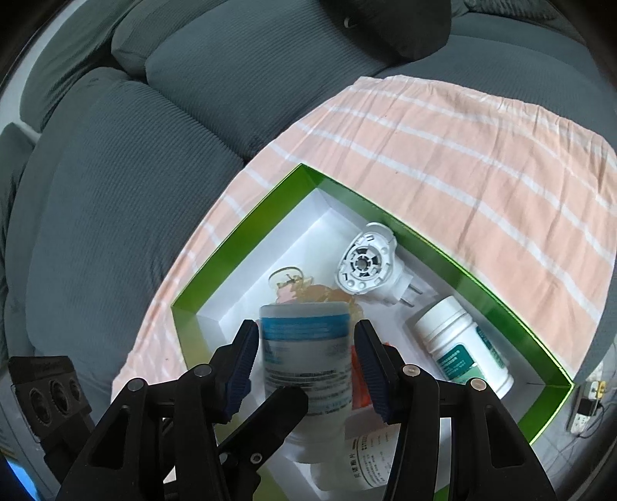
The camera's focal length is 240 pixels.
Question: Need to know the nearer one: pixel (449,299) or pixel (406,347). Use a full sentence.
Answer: From the camera's viewpoint, the closer of pixel (449,299) and pixel (406,347) is pixel (449,299).

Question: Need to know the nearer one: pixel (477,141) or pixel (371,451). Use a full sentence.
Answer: From the camera's viewpoint, the closer of pixel (477,141) and pixel (371,451) is pixel (371,451).

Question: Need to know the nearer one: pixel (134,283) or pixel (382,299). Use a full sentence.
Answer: From the camera's viewpoint, the closer of pixel (134,283) and pixel (382,299) is pixel (382,299).

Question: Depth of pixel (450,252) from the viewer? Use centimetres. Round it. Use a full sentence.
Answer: Seen from the camera, pixel (450,252) lies at a depth of 16 cm.

